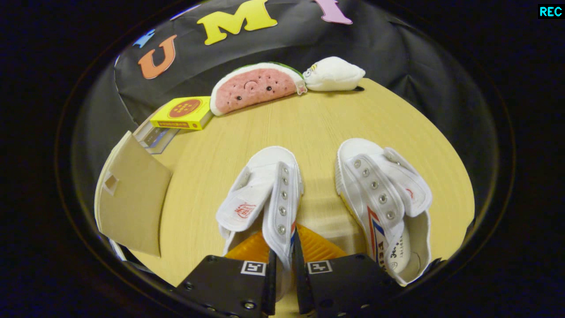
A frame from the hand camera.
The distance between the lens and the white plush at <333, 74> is 310 mm.
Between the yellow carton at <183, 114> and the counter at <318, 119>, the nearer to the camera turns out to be the counter.
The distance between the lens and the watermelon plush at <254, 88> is 339 mm.
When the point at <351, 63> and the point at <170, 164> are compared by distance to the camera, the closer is the point at <170, 164>.
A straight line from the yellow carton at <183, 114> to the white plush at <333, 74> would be 497 mm long.
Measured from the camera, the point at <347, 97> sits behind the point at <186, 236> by 195 mm.
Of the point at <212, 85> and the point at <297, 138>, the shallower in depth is the point at <297, 138>.
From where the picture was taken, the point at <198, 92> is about 539 mm away.
